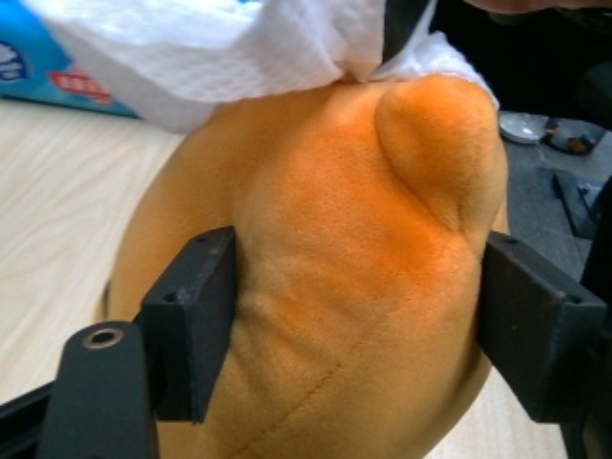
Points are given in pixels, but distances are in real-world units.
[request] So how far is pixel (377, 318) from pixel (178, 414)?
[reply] Best guess: 0.038 metres.
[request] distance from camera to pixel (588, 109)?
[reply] It's about 0.301 metres away.
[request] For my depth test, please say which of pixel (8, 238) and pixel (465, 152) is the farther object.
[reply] Pixel (8, 238) is further away.
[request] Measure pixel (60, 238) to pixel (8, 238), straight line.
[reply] Straight line: 0.026 metres.
